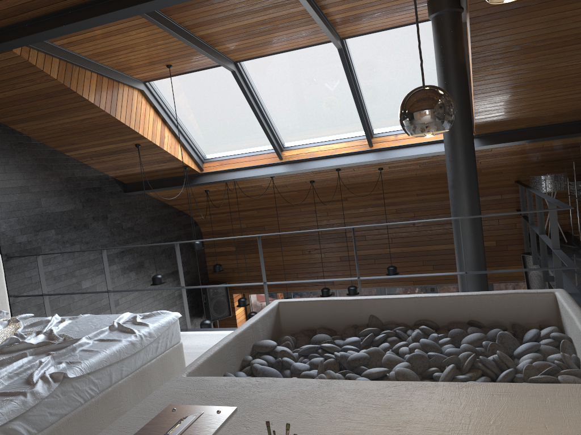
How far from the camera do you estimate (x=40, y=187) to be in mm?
6505

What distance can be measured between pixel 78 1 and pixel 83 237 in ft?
12.9

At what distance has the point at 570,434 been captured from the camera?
1462 millimetres

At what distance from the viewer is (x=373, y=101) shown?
640 cm

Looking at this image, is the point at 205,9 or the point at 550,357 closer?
the point at 550,357

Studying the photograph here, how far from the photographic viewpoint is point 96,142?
6585 millimetres

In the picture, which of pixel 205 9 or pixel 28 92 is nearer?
pixel 205 9

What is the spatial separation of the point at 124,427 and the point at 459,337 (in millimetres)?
1857

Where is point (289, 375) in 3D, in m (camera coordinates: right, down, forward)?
(0.00, 0.86, 2.72)

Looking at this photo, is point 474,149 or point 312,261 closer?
point 474,149

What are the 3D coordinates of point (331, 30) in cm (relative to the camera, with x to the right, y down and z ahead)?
(43, -193, 522)

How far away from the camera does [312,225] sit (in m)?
9.48

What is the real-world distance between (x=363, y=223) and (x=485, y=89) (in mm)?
4215

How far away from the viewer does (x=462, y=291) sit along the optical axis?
500 cm

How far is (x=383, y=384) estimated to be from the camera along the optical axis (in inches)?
77.2

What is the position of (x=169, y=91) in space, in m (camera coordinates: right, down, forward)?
(-1.60, -1.66, 6.67)

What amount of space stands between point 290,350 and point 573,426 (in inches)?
67.7

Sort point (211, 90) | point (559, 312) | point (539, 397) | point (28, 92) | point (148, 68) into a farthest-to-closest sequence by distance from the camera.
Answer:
point (211, 90), point (148, 68), point (28, 92), point (559, 312), point (539, 397)

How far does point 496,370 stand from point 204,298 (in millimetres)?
7943

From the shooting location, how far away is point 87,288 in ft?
23.3

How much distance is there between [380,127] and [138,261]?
4.44m

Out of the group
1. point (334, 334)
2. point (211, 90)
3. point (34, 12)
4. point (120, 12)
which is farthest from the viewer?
point (211, 90)

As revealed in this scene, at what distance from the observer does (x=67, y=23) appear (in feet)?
13.4
